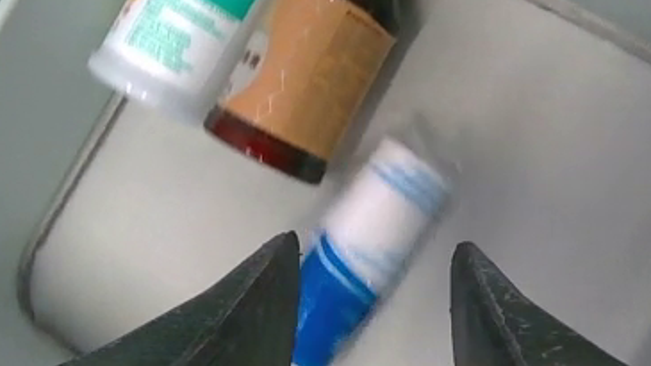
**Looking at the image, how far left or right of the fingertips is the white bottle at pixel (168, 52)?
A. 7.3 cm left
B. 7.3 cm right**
A. 7.3 cm left

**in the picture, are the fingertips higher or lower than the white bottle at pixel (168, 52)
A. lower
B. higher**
A. lower

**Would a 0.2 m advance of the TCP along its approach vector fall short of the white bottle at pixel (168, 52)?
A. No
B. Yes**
A. No

